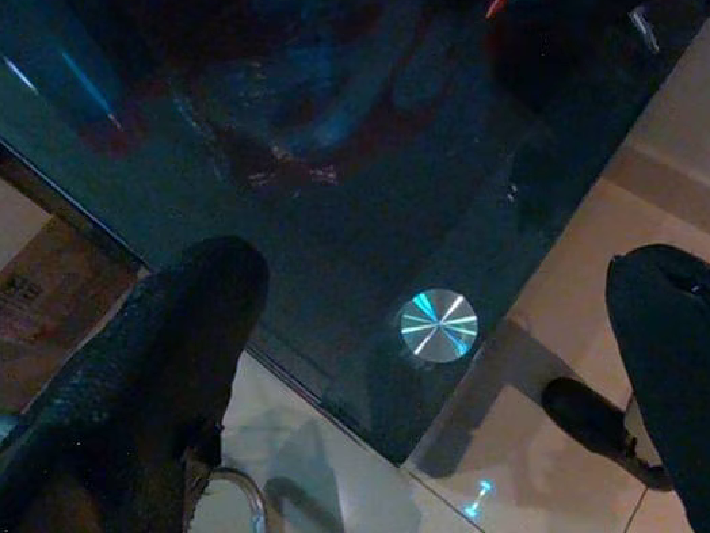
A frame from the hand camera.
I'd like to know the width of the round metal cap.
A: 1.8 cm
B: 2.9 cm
B
